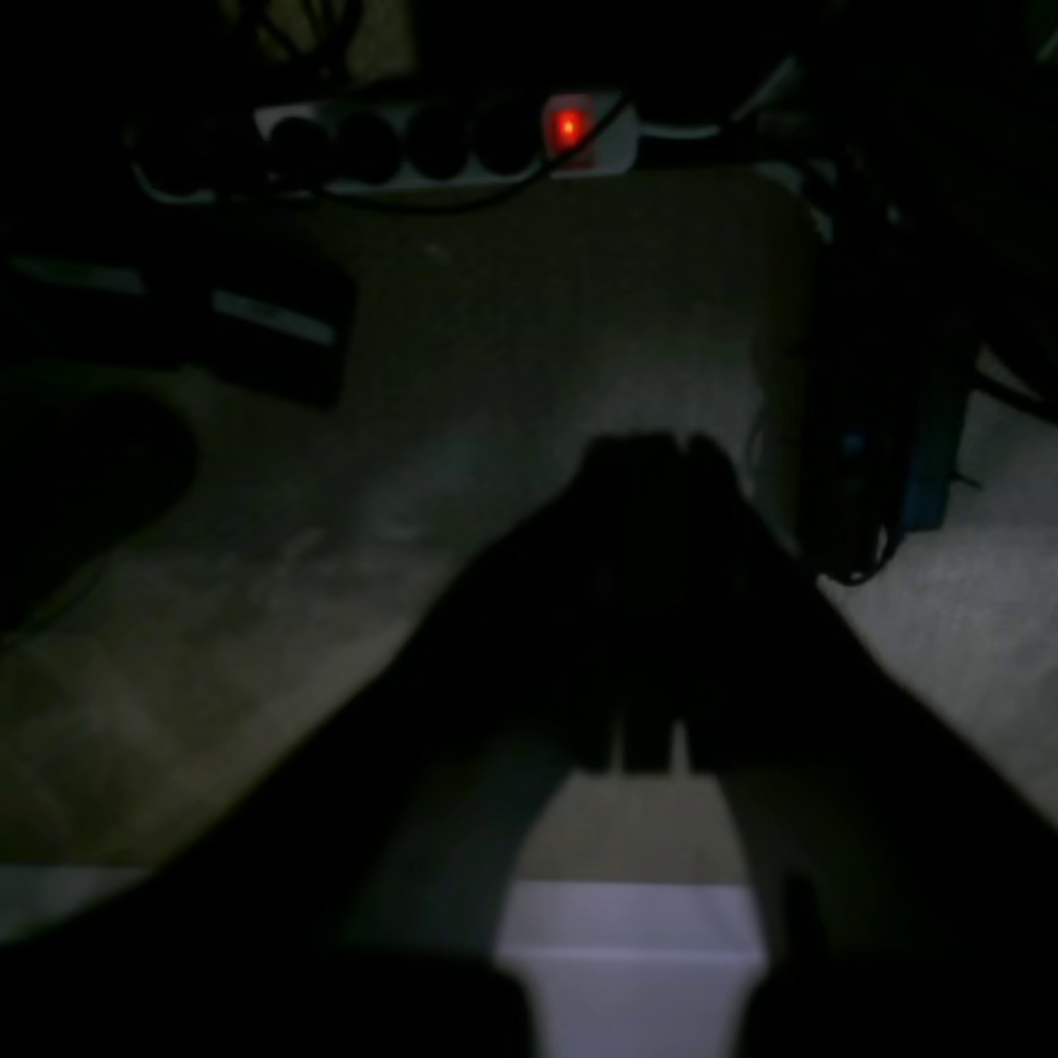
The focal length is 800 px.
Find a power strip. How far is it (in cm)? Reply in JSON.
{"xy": [445, 140], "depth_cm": 41.6}
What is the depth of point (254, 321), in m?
0.556
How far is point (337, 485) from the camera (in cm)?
70.5
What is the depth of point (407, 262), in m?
0.591
